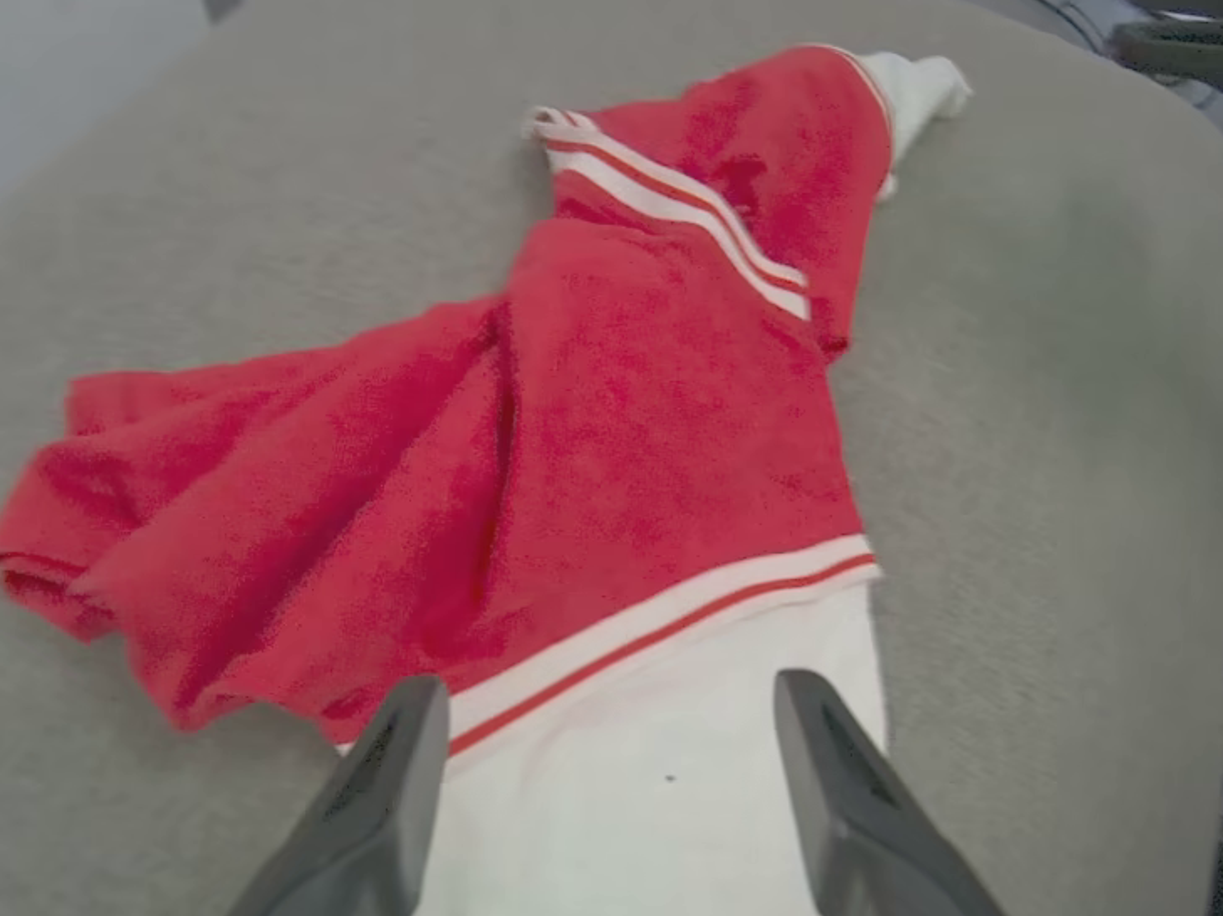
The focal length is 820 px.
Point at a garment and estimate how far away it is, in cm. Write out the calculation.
Pixel: (512, 500)
Edges: (38, 453), (867, 547)
Size in pixels = √((867 − 38)² + (547 − 453)²) = 834 px
Real size ≈ 23.8 cm
Depth = focal length × real size / size in pixels = 820 × 23.8 / 834 = 23.4 cm
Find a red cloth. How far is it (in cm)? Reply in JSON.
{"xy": [348, 517], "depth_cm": 22.3}
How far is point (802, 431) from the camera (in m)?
0.265
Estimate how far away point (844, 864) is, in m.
0.076
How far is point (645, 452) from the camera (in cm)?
24.5
